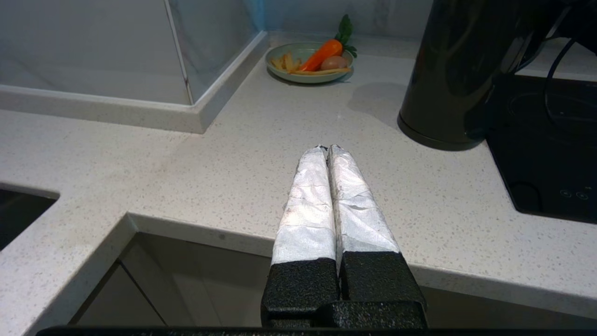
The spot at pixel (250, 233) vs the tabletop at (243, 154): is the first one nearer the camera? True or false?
true
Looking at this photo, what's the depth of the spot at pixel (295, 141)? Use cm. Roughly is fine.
That's 49 cm.
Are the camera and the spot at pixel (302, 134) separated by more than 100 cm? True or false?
false
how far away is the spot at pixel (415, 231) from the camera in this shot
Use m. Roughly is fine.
Roughly 0.36 m from the viewpoint.
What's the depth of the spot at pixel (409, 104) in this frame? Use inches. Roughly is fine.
It's roughly 19 in from the lens.
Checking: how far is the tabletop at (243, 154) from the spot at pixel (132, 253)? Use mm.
Estimated: 204 mm.
